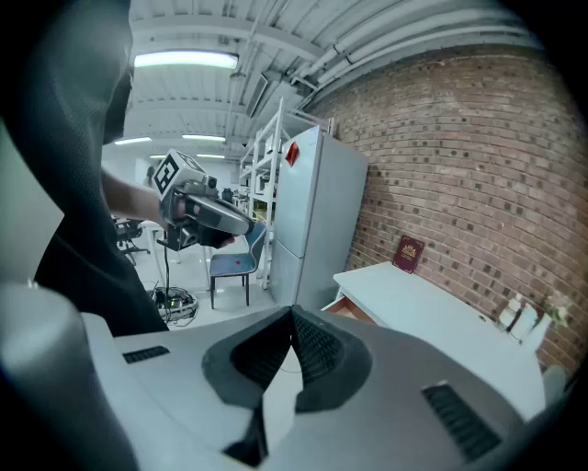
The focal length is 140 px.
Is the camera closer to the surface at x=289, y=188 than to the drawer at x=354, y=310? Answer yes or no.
No.
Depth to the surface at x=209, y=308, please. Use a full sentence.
From where the picture was taken, the surface at x=209, y=308 is about 112 centimeters away.
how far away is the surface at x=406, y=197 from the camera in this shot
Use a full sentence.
The depth of the surface at x=406, y=197 is 78 centimeters.
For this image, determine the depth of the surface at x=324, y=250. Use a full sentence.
The surface at x=324, y=250 appears at a camera distance of 103 centimeters.
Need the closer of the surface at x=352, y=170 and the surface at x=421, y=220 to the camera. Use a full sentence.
Between the surface at x=352, y=170 and the surface at x=421, y=220, the one more in the foreground is the surface at x=421, y=220.
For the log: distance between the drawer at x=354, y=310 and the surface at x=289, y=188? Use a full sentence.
The distance from the drawer at x=354, y=310 to the surface at x=289, y=188 is 90 centimeters.
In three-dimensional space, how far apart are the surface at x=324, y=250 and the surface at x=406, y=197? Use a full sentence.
The estimated distance from the surface at x=406, y=197 to the surface at x=324, y=250 is 70 centimeters.
